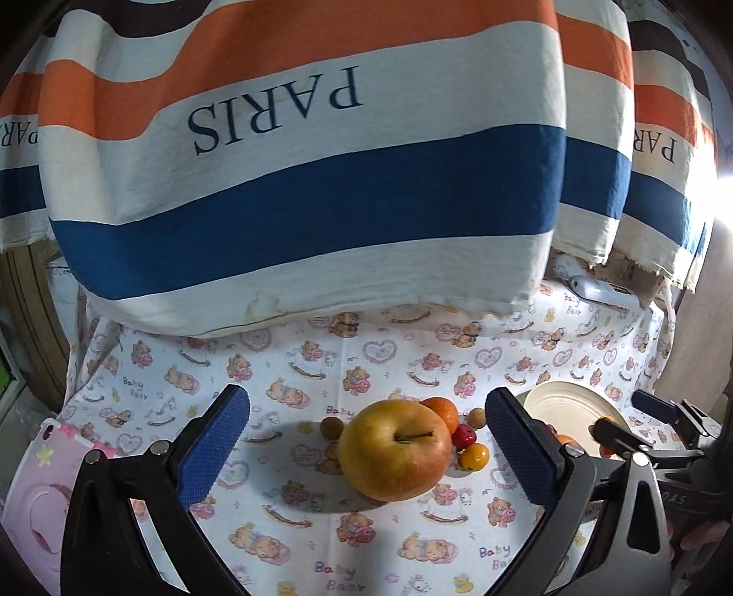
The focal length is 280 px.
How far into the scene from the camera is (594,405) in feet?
0.922

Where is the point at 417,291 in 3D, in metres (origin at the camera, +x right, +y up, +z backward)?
(0.035, 0.010, -0.187)

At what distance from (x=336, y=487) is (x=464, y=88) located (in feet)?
1.015

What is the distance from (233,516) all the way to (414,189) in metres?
0.278

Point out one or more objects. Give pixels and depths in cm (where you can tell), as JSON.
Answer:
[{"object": "teddy-bear sheet", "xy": [390, 362], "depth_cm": 30.0}, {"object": "tiny red fruit", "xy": [464, 435], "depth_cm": 24.4}, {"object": "big striped cloth", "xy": [303, 183], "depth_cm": 16.8}, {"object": "pink case", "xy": [37, 495]}, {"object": "big yellow-red apple", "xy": [395, 449], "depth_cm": 17.4}]

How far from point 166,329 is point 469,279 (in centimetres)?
22.1

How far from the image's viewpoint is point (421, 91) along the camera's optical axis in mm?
137

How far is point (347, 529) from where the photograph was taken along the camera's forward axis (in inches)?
6.68

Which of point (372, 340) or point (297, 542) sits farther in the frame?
point (372, 340)

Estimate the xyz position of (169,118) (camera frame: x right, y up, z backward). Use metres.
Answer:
(-0.130, 0.125, -0.121)

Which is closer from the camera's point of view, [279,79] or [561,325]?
[279,79]

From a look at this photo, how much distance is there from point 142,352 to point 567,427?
52.6 centimetres

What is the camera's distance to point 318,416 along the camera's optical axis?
274mm

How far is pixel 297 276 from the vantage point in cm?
18.9

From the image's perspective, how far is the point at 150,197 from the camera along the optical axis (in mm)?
153

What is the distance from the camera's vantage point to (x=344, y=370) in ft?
0.979

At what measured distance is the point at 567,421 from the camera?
0.886 ft

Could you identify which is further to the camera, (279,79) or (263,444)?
(263,444)
